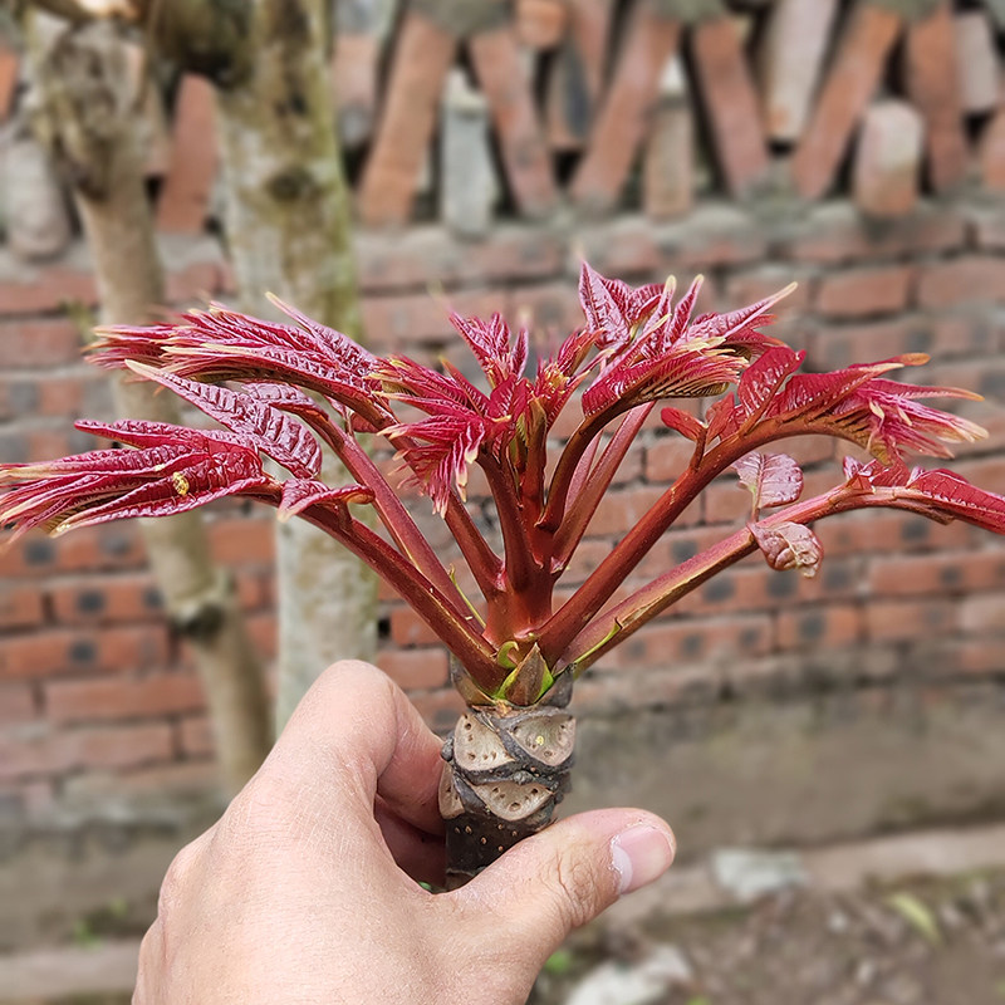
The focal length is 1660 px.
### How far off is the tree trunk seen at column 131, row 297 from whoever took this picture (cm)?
152.4 cm

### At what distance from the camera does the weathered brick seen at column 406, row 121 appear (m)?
1.834 m

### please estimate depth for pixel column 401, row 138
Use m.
1.837 m

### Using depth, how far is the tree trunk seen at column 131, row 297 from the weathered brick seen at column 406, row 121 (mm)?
453 mm

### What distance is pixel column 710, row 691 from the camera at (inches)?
80.0 in

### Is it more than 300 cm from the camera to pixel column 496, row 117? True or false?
False

